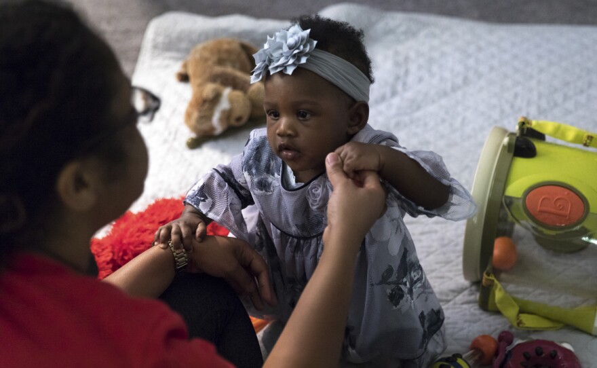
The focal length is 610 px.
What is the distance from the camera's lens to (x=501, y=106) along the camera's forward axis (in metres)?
1.67

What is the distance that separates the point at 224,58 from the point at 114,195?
47.6 inches

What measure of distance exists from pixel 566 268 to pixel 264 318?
1.88ft

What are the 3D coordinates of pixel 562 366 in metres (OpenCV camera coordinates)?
(0.43, 0.30, 1.00)

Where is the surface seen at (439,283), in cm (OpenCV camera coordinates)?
(29, 20, 124)

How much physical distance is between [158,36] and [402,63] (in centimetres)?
80

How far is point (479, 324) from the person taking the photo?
116 centimetres

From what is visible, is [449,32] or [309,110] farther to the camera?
[449,32]

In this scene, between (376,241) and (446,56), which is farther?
(446,56)

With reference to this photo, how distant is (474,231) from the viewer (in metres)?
1.11

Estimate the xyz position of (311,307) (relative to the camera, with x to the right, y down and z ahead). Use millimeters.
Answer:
(14, 135, 667)

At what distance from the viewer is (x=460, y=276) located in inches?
49.5

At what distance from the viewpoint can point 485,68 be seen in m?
1.80

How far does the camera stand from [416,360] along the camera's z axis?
1.01 metres

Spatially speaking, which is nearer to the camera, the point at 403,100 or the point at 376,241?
the point at 376,241

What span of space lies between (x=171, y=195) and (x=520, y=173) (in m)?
0.83

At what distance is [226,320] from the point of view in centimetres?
94

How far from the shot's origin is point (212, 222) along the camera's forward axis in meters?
1.14

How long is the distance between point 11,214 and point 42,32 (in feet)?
0.51

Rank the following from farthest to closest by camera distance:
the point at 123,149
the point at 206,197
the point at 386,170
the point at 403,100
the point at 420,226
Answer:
the point at 403,100, the point at 420,226, the point at 206,197, the point at 386,170, the point at 123,149

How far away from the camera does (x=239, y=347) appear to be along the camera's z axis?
2.98ft

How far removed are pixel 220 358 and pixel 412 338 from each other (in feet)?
1.49

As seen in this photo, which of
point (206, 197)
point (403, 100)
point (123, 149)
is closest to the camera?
point (123, 149)
